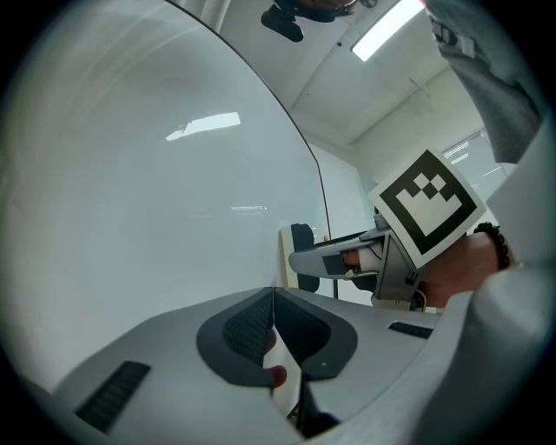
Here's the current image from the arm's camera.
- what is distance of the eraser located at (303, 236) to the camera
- 207 millimetres or so.
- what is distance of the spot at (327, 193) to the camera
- 1384 millimetres or so.
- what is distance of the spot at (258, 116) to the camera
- 223 millimetres or so.
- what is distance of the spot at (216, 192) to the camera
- 118 millimetres or so.
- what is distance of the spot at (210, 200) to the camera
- 111 millimetres or so.
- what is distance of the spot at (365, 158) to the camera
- 2450 millimetres or so.
